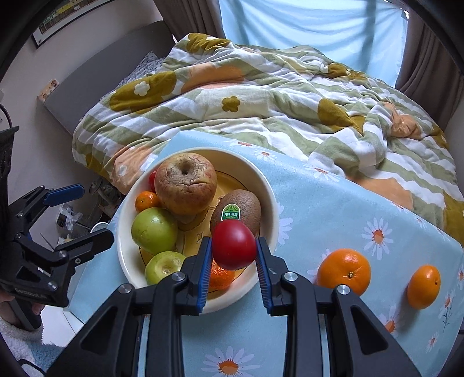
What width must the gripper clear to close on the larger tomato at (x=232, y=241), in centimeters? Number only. 2.8
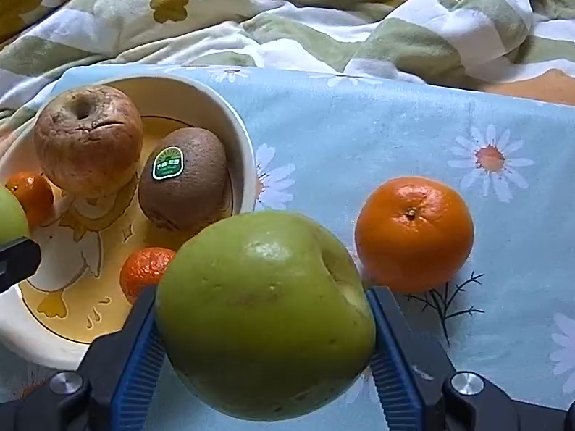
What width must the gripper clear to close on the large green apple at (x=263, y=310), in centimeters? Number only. 4.8
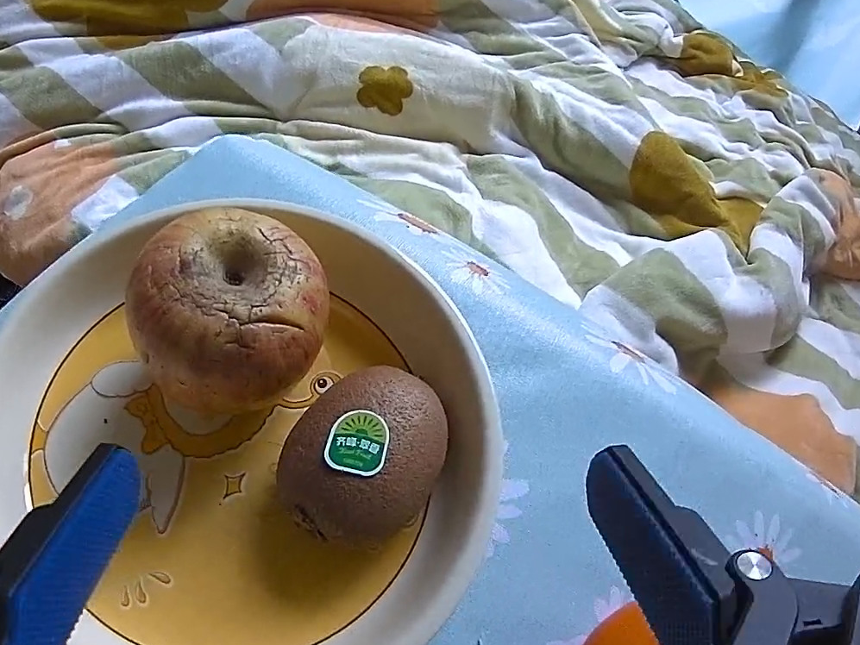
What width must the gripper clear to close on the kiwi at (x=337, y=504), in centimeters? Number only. 4.7
